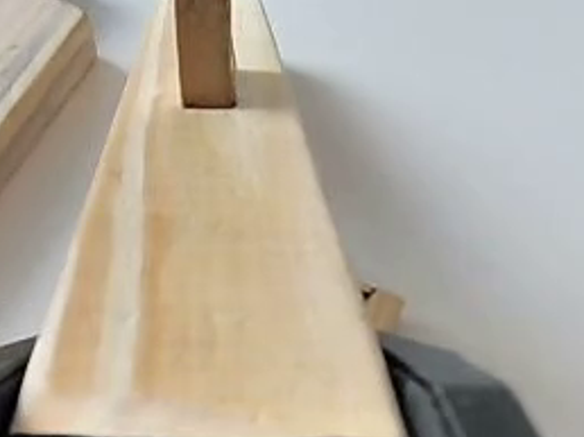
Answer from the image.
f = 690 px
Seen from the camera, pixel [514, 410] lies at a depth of 7.1 cm.
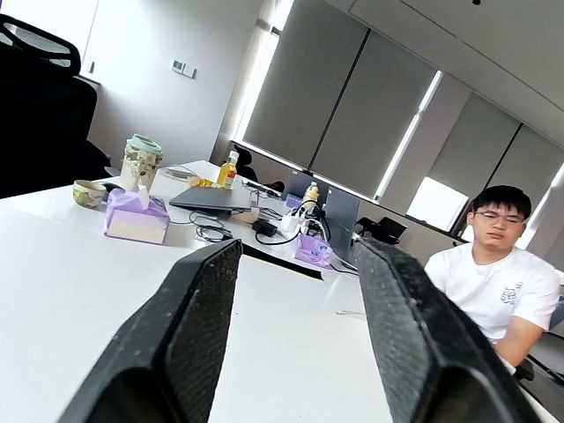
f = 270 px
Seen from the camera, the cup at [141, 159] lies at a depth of 67.3 cm.
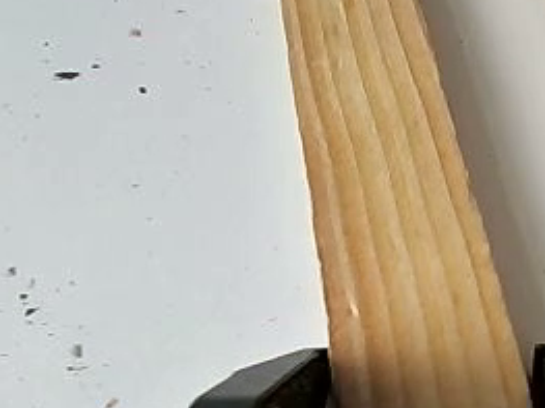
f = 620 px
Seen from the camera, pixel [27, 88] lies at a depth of 15.0 cm.
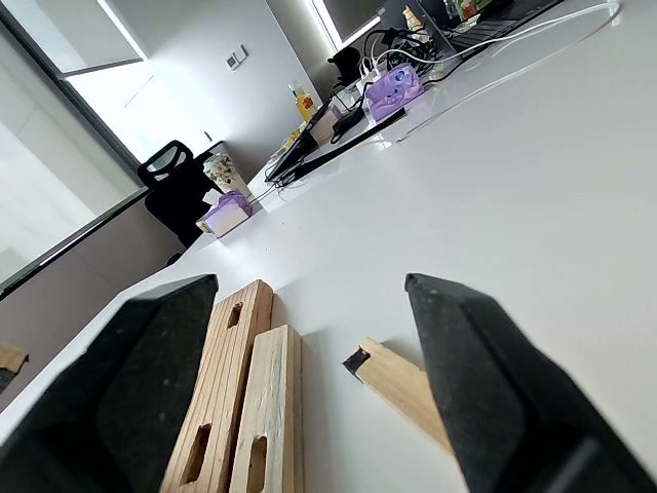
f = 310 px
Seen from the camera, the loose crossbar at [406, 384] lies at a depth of 16.4 cm.
